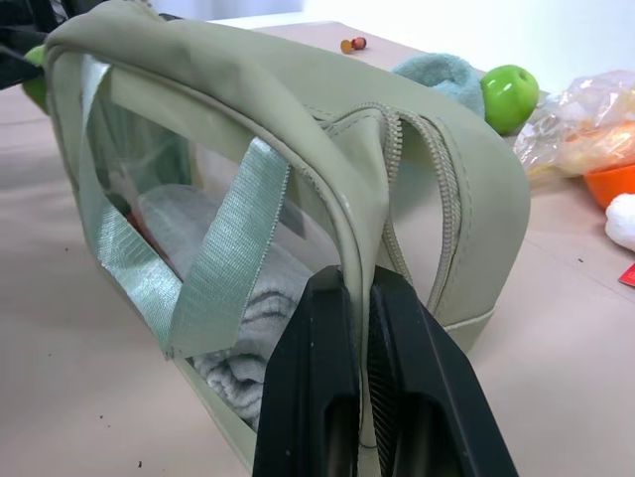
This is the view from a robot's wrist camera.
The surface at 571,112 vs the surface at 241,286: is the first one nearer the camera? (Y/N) N.
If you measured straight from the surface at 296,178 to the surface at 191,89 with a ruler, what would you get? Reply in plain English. The Euclidean distance from the surface at 296,178 to the surface at 191,89 measures 5.6 centimetres.
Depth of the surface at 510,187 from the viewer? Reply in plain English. The distance from the camera to the surface at 510,187 comes out to 11.4 centimetres.
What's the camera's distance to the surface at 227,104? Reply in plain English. The range from the camera to the surface at 227,104 is 11.4 centimetres.
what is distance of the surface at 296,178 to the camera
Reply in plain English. The camera is separated from the surface at 296,178 by 9.6 centimetres.
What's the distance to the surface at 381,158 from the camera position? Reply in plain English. The distance between the lens and the surface at 381,158 is 9.2 centimetres.
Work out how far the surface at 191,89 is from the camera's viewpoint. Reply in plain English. The depth at the surface at 191,89 is 12.5 centimetres.
